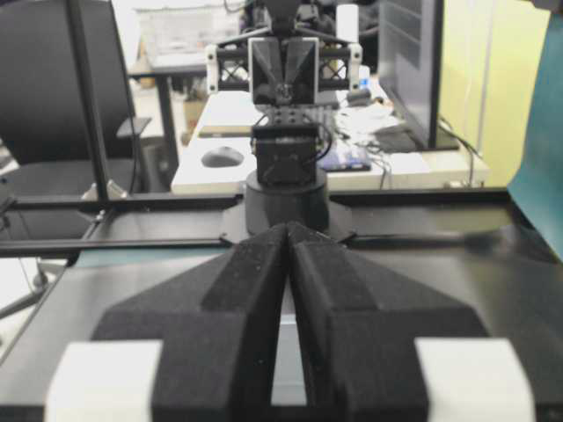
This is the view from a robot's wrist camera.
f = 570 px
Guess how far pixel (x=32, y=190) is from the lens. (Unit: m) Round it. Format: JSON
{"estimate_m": 1.66}
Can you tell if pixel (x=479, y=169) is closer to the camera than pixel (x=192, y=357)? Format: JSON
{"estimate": false}
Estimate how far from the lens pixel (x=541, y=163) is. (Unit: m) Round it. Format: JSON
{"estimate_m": 0.79}
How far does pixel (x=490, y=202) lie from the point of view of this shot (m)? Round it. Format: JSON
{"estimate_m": 0.90}
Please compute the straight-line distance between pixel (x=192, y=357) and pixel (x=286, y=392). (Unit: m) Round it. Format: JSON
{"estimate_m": 0.46}
